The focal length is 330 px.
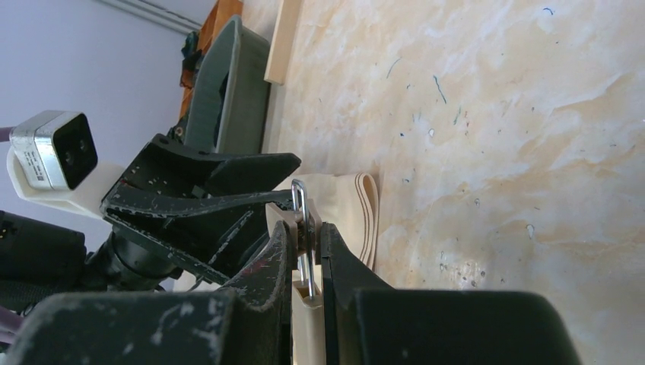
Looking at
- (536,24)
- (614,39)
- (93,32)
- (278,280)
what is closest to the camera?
(278,280)

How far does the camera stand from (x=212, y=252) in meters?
0.227

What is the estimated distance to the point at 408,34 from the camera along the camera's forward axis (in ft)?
0.797

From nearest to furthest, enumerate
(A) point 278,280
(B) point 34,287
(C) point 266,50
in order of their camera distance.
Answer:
(A) point 278,280, (B) point 34,287, (C) point 266,50

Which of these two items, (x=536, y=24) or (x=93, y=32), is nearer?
(x=536, y=24)

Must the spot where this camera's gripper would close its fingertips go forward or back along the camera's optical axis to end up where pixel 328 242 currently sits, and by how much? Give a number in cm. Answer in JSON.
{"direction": "back", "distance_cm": 3.5}

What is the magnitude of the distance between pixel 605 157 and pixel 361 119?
0.170 meters

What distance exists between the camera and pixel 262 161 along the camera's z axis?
27.2 centimetres

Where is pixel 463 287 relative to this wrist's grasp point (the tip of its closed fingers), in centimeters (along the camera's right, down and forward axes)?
(7.8, 3.4, 2.4)

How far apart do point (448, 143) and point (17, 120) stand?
89.0 centimetres

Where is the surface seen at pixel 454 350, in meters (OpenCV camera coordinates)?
(0.012, 0.016, 0.031)

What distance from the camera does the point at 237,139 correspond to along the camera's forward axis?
419 millimetres

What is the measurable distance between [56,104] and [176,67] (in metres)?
0.282

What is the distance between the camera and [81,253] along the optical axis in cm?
25.0

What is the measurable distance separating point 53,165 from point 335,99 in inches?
8.74

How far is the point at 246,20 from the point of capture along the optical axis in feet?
2.111

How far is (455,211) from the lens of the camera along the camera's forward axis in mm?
186

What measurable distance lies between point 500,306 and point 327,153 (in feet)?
0.917

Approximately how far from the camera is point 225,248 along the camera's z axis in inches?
8.99

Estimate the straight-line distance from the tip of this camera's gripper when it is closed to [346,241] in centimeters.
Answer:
11.5

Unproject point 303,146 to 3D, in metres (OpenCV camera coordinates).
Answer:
(-0.021, -0.041, 0.351)

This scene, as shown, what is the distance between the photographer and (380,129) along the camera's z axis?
9.90 inches

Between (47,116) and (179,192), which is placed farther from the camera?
(179,192)

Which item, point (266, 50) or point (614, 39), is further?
point (266, 50)

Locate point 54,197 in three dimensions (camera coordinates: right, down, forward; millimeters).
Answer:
(-172, 8, 208)

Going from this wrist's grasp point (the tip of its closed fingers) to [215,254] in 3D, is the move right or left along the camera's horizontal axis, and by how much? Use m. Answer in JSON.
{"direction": "left", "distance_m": 0.070}

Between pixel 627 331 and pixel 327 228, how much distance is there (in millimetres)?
115
